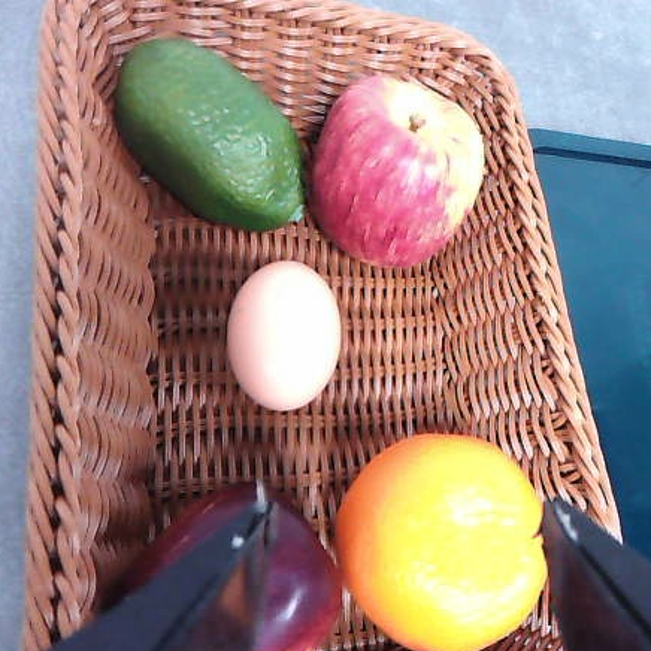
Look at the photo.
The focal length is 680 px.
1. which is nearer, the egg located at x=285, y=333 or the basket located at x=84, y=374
the basket
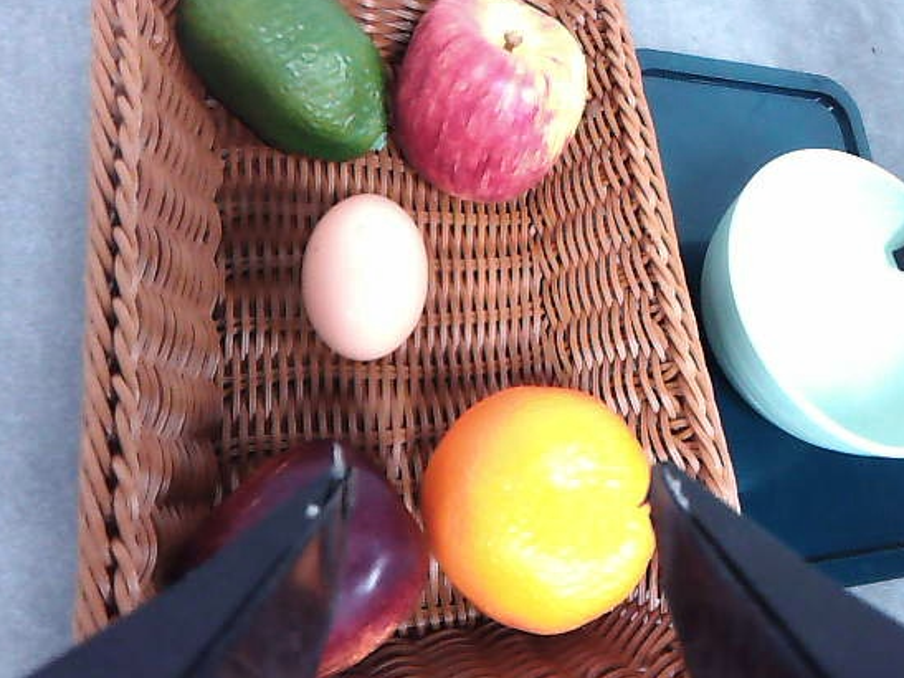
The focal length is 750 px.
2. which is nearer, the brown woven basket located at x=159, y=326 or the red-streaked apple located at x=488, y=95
the brown woven basket
